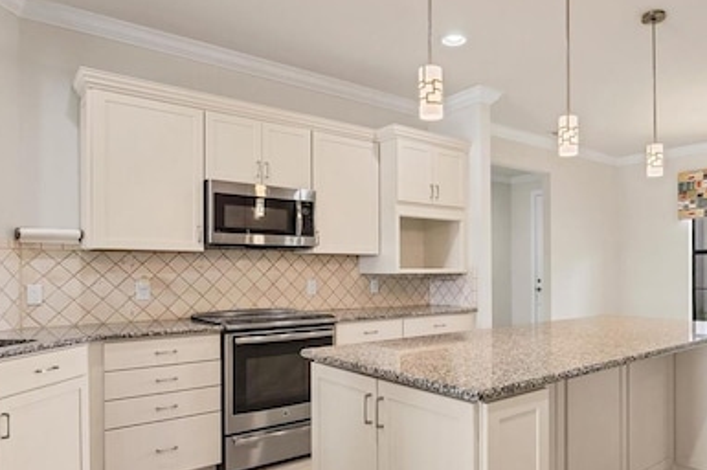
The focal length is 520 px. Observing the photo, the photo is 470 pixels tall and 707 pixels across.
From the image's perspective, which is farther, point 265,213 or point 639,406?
point 265,213

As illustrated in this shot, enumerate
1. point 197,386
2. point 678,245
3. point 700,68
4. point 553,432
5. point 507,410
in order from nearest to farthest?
point 507,410
point 553,432
point 197,386
point 700,68
point 678,245

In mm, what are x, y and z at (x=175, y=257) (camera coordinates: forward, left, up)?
(3562, 1123, -167)

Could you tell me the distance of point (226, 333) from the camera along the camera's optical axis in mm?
3137

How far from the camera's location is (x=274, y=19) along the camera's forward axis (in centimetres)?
330

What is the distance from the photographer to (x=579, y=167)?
6.04 meters

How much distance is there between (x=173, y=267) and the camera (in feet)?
11.7

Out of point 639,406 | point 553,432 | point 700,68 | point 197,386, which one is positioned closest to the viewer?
point 553,432

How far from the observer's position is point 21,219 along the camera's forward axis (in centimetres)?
317

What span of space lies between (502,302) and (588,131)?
2718 mm

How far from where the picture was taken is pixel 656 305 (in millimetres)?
6014

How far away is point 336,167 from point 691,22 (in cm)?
249

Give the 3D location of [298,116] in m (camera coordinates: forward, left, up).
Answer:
(3.73, 0.35, 0.80)

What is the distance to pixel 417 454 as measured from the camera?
155cm

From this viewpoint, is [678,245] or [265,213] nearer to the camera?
[265,213]

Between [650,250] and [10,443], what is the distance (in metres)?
6.50

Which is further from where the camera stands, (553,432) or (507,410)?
(553,432)

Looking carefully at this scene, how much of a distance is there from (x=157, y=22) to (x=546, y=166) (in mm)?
4006

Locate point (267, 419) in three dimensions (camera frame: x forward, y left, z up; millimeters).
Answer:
(3223, 515, -1151)

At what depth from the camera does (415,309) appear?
4199mm

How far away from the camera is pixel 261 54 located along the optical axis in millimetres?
3799

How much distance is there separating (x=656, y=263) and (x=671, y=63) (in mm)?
3298

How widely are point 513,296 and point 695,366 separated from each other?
4.56 meters
